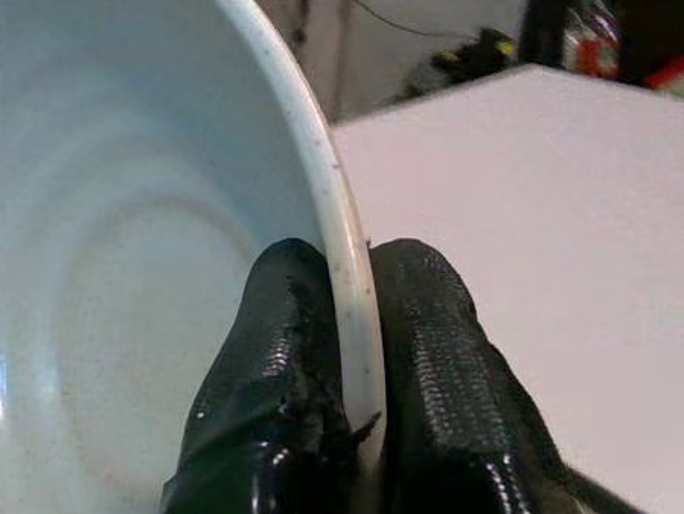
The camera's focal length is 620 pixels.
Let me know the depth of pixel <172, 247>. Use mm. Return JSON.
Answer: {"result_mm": 122}
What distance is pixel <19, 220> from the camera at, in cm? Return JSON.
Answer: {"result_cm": 13.9}
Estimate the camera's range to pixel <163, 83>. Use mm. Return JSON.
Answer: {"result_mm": 108}
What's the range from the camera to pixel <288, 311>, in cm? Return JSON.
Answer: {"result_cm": 6.7}
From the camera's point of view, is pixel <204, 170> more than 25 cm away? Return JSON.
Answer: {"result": false}
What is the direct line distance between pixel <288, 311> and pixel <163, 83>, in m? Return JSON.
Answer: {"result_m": 0.061}
